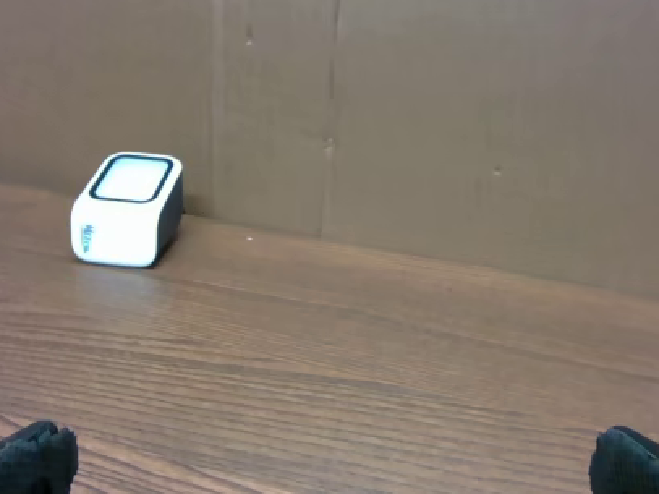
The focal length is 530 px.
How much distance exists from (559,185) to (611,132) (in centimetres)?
7.3

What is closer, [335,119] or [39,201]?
[335,119]

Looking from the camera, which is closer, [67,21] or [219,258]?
[219,258]

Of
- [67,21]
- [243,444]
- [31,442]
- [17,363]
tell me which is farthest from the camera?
[67,21]

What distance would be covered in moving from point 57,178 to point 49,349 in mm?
406

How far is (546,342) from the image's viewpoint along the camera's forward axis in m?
0.487

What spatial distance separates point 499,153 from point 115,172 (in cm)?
42.2

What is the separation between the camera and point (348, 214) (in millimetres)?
650

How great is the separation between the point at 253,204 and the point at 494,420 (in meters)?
0.412

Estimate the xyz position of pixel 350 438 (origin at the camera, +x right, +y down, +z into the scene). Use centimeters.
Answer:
(1.5, 13.0, 35.5)

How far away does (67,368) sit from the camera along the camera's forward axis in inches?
15.72

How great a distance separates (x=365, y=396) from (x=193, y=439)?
12.8 centimetres

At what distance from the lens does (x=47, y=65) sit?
26.99 inches

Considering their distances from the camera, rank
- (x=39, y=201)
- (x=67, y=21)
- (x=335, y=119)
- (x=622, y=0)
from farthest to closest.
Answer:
(x=39, y=201)
(x=67, y=21)
(x=335, y=119)
(x=622, y=0)

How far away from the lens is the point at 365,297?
1.766 feet

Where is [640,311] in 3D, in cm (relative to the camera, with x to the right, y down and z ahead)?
(33.8, 7.0, 55.7)

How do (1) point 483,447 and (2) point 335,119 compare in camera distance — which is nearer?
(1) point 483,447

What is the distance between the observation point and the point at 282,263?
0.595 meters

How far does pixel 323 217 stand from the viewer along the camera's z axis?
2.166 ft

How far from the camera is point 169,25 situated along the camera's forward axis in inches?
24.46

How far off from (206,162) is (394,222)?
0.250m

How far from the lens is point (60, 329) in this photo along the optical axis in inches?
17.53

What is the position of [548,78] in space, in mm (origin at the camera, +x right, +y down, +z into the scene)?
(225, -173, 536)
